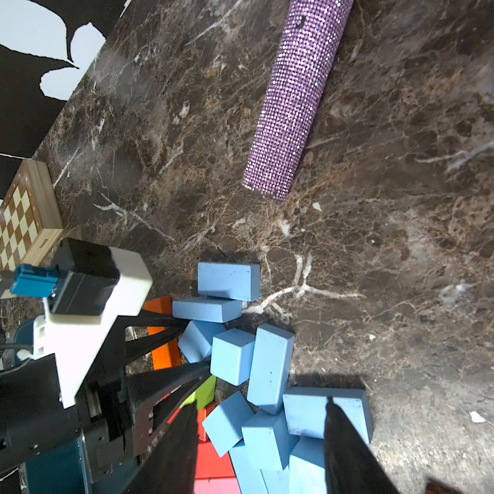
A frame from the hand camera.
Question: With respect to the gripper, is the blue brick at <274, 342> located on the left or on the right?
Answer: Right, that's it.

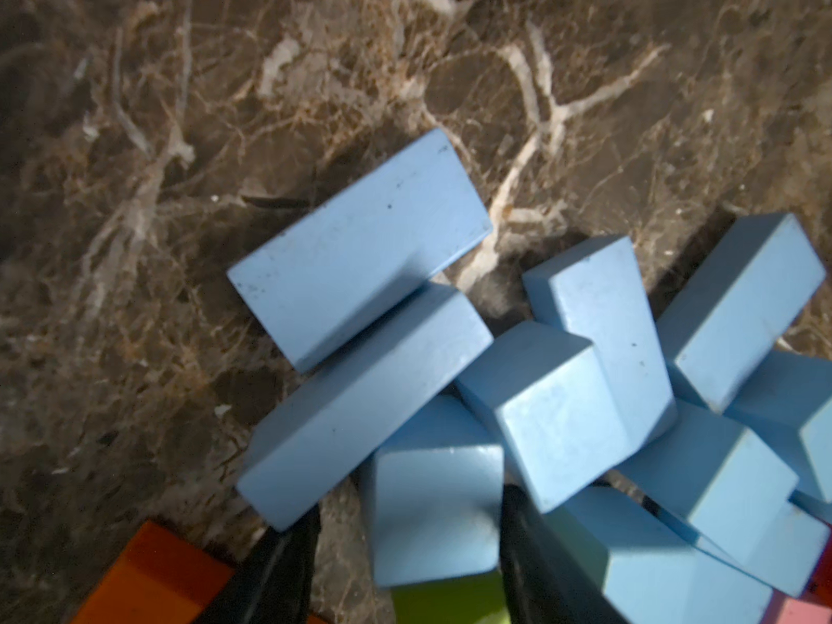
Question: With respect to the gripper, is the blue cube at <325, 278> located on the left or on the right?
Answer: Left, that's it.

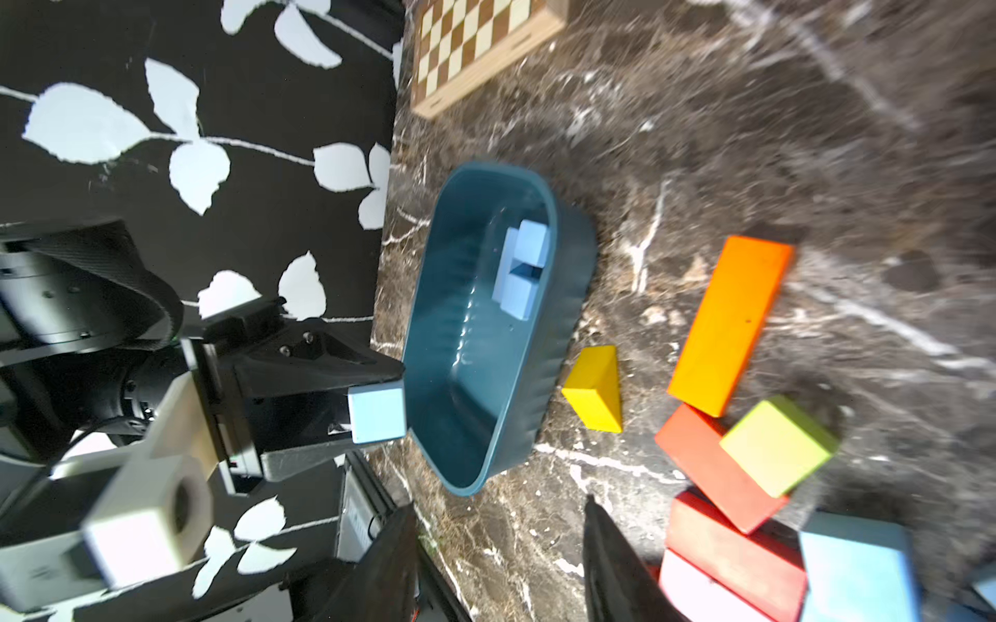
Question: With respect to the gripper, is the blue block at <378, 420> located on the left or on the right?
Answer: Left, that's it.

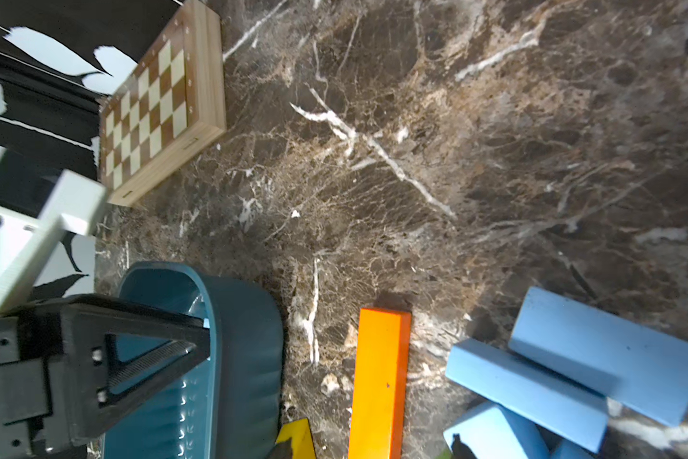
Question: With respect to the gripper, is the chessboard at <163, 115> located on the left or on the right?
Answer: Left, that's it.

